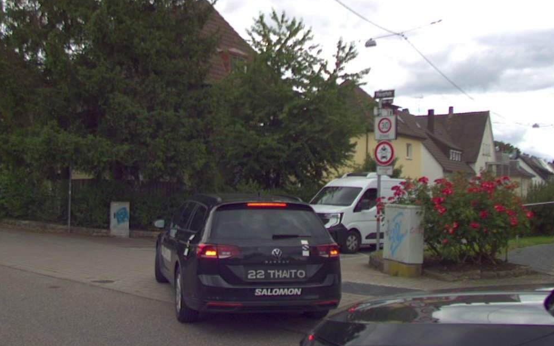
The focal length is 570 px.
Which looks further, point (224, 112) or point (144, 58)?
point (224, 112)

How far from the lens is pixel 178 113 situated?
17094mm

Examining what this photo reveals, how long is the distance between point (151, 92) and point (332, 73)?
1019 cm

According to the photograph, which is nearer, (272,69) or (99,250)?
(99,250)

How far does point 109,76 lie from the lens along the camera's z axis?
16.2m

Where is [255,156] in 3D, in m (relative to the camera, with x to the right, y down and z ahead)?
(-0.98, -0.69, 24.48)

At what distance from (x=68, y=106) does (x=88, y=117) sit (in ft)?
2.57

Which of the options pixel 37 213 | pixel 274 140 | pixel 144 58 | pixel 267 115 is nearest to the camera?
pixel 144 58

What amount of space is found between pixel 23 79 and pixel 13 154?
2.65 metres

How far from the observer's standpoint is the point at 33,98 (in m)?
18.0

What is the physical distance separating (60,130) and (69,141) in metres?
2.32

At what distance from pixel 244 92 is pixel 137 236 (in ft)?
30.6

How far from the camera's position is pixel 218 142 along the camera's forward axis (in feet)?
62.1

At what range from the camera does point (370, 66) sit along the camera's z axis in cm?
2582

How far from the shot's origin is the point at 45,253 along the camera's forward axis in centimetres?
1228

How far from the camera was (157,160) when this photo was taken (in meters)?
16.8

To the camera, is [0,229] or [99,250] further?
[0,229]

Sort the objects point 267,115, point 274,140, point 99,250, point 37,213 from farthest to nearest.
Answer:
point 267,115 > point 274,140 > point 37,213 > point 99,250

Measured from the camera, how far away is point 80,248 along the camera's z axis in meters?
13.9

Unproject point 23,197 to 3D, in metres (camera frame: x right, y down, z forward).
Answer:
(-8.62, 0.84, 18.32)

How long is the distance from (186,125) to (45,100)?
4563 mm

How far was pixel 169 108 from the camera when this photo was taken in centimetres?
1751

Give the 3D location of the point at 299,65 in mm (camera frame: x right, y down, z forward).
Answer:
(1033, -4975, 27256)
